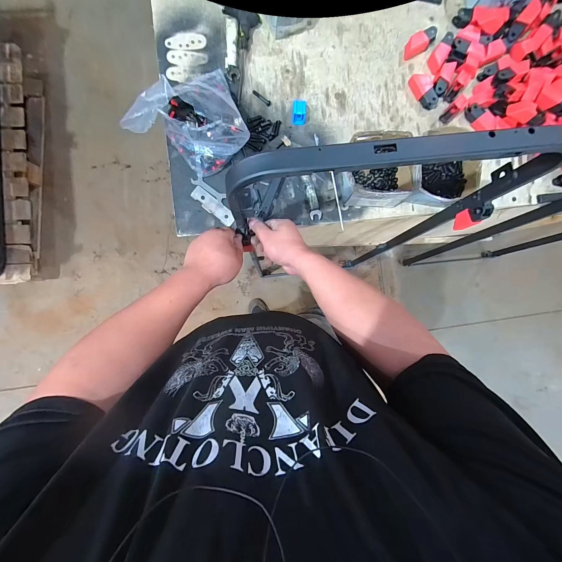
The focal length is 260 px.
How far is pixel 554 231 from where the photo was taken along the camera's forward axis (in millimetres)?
1272

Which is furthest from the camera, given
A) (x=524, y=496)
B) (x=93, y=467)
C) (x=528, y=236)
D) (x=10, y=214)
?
(x=528, y=236)

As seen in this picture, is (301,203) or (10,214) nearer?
(301,203)

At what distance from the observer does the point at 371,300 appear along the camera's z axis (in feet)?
1.19

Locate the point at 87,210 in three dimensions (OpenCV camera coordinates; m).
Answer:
(-1.023, -0.374, 1.356)

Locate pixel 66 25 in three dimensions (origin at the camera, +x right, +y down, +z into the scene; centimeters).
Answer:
(-119.2, -141.8, 142.8)

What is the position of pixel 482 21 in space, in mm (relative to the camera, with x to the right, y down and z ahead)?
(523, -674, 667)

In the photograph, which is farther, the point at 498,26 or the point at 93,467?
the point at 498,26

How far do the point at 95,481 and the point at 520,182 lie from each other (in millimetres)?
680

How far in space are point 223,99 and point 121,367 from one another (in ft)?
1.85

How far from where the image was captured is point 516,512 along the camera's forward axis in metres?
0.16

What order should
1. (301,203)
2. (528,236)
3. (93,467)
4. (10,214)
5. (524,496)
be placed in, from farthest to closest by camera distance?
(528,236) > (10,214) > (301,203) > (93,467) > (524,496)

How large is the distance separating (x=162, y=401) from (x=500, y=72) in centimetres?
100.5

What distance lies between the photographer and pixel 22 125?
1.30 meters

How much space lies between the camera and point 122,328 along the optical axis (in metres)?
0.32

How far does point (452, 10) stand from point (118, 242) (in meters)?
1.59

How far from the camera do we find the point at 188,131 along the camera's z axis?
1.668 ft

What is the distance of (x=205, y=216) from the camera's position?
0.62m

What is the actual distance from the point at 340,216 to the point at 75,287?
1.46 metres

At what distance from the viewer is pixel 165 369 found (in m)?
0.30

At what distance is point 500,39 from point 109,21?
1969 millimetres

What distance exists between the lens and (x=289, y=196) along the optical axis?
637 millimetres

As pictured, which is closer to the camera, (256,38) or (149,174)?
(256,38)
